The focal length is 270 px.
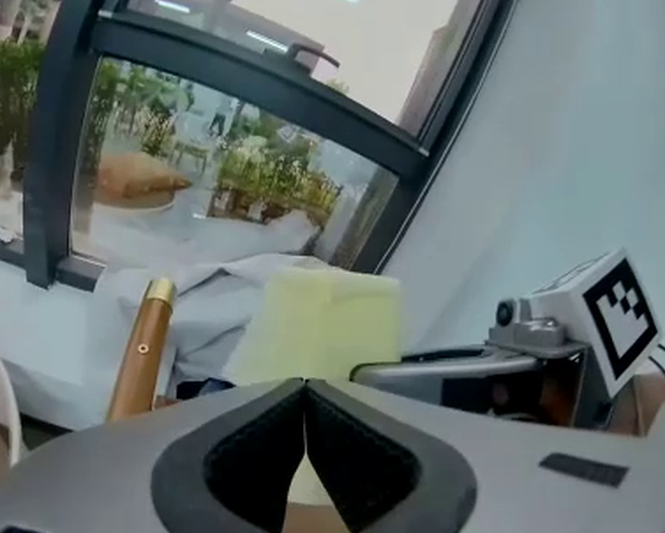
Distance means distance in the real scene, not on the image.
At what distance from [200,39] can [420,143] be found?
575 millimetres

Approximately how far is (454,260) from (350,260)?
14.57 inches

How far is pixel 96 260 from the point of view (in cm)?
60.5

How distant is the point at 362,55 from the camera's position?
0.526 meters

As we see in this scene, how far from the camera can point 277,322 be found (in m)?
0.149

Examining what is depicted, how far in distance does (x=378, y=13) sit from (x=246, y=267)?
711 millimetres

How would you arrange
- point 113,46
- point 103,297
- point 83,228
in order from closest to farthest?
point 113,46 → point 103,297 → point 83,228

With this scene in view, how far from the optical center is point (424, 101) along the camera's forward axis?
0.626m

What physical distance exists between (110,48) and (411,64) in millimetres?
701

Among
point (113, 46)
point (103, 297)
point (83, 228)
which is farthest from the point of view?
point (83, 228)

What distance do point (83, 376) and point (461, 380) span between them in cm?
66.3

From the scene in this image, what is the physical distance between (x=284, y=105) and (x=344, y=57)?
18.9cm

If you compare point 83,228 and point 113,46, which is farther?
point 83,228

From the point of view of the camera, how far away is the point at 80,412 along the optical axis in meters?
0.404

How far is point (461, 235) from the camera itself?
0.578 meters

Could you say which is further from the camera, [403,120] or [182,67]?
[403,120]

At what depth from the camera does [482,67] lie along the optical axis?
55.3cm

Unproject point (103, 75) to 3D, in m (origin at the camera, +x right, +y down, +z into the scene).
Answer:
(-0.530, -0.455, 0.399)

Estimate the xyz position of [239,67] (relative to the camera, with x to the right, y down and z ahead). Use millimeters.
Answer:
(-182, -408, 440)

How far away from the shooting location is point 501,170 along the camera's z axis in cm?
51.4

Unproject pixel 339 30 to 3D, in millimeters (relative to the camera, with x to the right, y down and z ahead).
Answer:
(32, -533, 482)

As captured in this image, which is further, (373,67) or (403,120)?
(403,120)

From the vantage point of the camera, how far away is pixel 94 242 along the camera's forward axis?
0.642 meters
